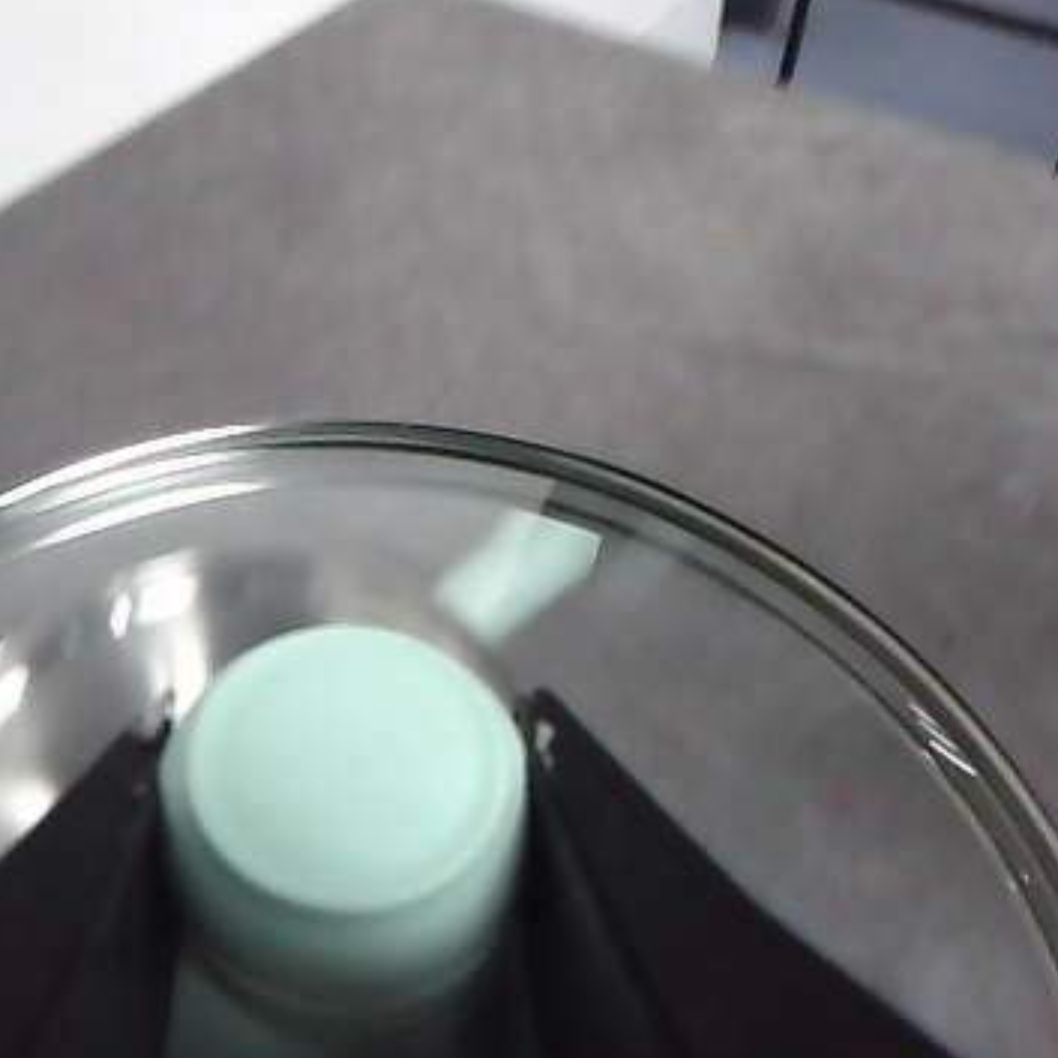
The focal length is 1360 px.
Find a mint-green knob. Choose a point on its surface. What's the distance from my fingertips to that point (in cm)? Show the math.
Where the fingertips would meet: at (357, 747), depth ≈ 12.3 cm
Mint-green knob: at (346, 765), depth ≈ 10.6 cm
Forward = object depth - fingertip depth = 10.6 - 12.3 = -1.7 cm
Right of the fingertips ≈ -0.1 cm
Down from the fingertips ≈ -0.3 cm
Straight-line distance = √(forward² + right² + down²) = √((-1.7)² + (-0.1)² + (-0.3)²) = 1.7 cm
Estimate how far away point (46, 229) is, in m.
0.741
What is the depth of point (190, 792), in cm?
10.4
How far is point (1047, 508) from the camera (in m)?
0.593
